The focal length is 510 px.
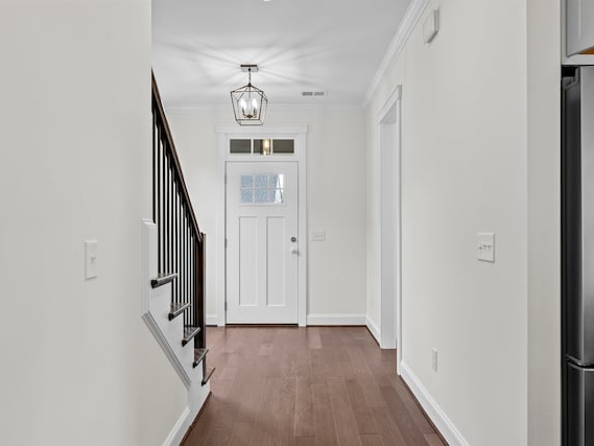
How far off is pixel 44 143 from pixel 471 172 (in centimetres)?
187

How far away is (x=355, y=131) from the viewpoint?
20.3 feet

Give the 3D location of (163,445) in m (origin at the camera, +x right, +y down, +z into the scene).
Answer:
(-0.64, 1.06, 2.42)

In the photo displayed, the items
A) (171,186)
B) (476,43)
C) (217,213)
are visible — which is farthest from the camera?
(217,213)

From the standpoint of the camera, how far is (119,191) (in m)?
1.86

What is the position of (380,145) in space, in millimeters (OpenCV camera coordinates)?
(844, -781, 5126)

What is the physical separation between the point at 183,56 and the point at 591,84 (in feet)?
11.7

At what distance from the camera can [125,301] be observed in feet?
6.30

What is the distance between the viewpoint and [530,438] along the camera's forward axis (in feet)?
5.94

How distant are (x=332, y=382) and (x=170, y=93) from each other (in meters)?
3.60

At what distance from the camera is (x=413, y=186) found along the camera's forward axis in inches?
145

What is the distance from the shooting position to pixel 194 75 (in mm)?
4991

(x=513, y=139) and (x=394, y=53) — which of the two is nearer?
(x=513, y=139)

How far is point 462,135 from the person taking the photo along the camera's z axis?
255cm

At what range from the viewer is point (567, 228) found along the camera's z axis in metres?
1.77

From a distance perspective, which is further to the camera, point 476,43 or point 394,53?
point 394,53

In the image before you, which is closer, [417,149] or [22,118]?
[22,118]

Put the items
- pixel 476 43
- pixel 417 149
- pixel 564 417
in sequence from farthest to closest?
pixel 417 149 > pixel 476 43 > pixel 564 417

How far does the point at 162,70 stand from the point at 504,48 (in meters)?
3.60

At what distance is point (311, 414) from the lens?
321 centimetres

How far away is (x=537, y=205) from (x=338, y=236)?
436 cm

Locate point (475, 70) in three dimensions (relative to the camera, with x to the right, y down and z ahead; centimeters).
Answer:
(83, -71, 235)

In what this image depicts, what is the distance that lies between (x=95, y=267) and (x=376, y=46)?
10.9ft
